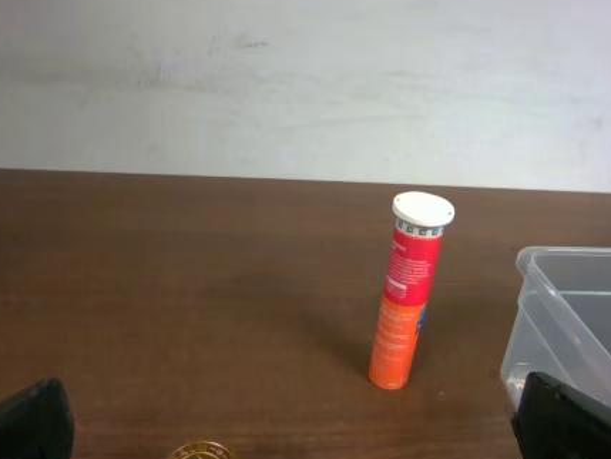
* **the spot at pixel (406, 63) z-depth:** 22.2 inches.
* **range to the spot at pixel (86, 106):** 22.7 inches.
* **viewer distance to the spot at pixel (113, 445):** 10.6 inches.
